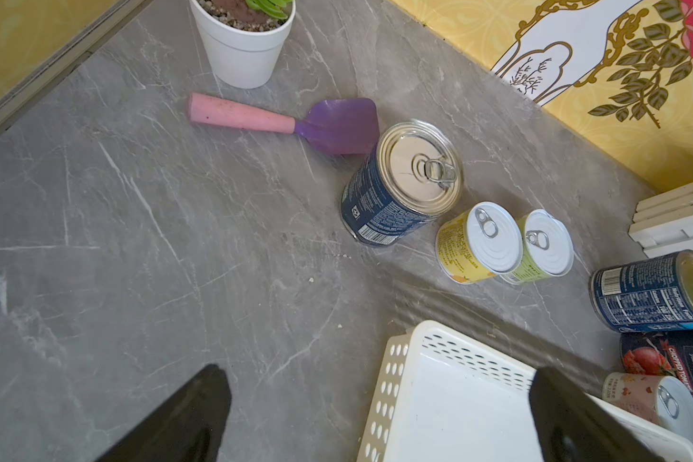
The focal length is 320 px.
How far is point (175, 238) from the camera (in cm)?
28.2
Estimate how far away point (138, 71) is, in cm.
31.8
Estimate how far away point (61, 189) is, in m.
0.26
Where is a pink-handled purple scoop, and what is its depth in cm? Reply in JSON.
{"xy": [338, 127], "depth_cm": 37.4}
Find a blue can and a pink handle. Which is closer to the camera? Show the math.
Blue can: at (662, 293), depth ≈ 37.8 cm
Pink handle: at (208, 109), depth ≈ 29.9 cm
Compare the depths: 29.9 < 37.8
Closer: pink handle
